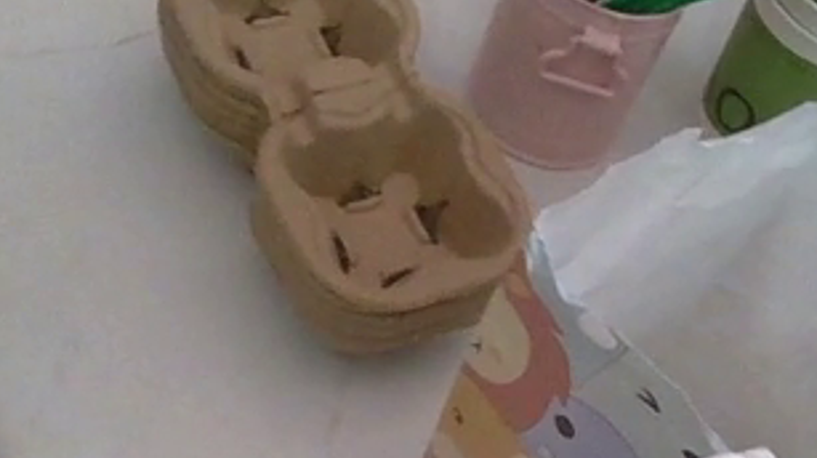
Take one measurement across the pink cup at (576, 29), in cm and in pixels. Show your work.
Physical size ~ 8.4 cm
Edges: (498, 2), (657, 58)
Size in the image = sqrt((657 - 498)**2 + (58 - 2)**2) = 169 px
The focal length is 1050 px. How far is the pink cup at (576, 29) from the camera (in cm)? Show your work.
Depth = focal length * physical size / size in the image = 1050 * 8.4 / 169 = 52.2 cm
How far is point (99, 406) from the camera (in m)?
0.442
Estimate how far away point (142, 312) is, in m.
0.468
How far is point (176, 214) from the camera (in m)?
0.498
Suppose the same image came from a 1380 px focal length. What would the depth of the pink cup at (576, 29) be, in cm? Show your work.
Depth = focal length * physical size / size in the image = 1380 * 8.4 / 169 = 68.6 cm
